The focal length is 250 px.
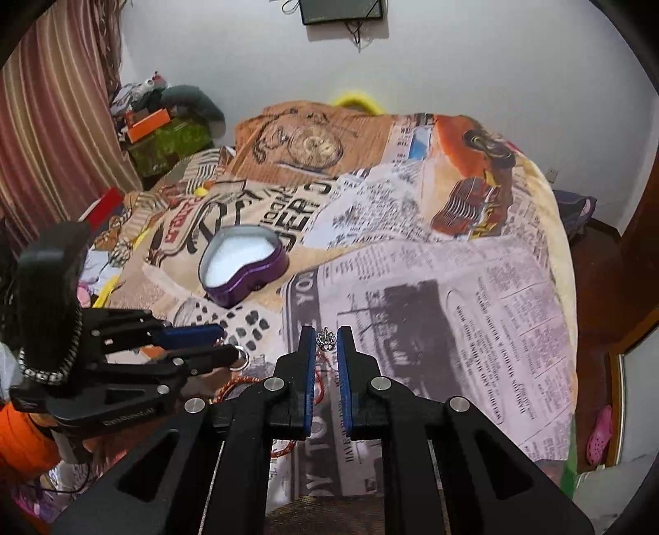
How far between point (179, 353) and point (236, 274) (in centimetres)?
11.9

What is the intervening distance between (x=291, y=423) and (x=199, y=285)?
0.274m

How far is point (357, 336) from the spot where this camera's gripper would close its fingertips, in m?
0.075

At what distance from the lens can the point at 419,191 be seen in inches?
14.34

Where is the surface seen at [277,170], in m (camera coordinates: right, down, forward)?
(-0.097, -0.227, 0.528)

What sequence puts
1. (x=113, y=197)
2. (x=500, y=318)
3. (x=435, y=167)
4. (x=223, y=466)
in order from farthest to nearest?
(x=113, y=197)
(x=435, y=167)
(x=500, y=318)
(x=223, y=466)

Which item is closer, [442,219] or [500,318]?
[500,318]

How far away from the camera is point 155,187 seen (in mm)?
1004

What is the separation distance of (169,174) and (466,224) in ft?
4.047

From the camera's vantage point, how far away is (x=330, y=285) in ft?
0.732

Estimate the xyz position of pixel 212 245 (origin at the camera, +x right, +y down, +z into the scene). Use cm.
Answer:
(-13.4, -3.3, 29.4)

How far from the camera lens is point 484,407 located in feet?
0.480

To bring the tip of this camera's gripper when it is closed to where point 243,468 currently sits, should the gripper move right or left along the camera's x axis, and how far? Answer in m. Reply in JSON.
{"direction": "left", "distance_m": 0.020}

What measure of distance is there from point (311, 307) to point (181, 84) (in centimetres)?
197.0

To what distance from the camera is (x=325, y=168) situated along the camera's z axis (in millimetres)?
537

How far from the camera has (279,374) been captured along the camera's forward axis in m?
0.086

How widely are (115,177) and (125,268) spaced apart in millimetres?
1492

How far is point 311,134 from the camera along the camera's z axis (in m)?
0.555

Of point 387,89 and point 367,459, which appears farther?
point 387,89

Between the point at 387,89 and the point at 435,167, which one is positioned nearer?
the point at 435,167

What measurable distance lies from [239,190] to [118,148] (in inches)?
59.95

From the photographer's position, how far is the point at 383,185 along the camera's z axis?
357 millimetres

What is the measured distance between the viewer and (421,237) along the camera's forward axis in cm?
26.9

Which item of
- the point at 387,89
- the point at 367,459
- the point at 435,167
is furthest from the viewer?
the point at 387,89

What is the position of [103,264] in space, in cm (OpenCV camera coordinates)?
(-71.7, -2.7, 61.0)

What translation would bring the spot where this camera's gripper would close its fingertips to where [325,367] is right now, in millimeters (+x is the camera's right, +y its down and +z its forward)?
(2, 33, 49)

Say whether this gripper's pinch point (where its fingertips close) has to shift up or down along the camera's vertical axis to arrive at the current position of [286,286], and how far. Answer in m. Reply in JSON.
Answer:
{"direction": "up", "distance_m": 0.023}
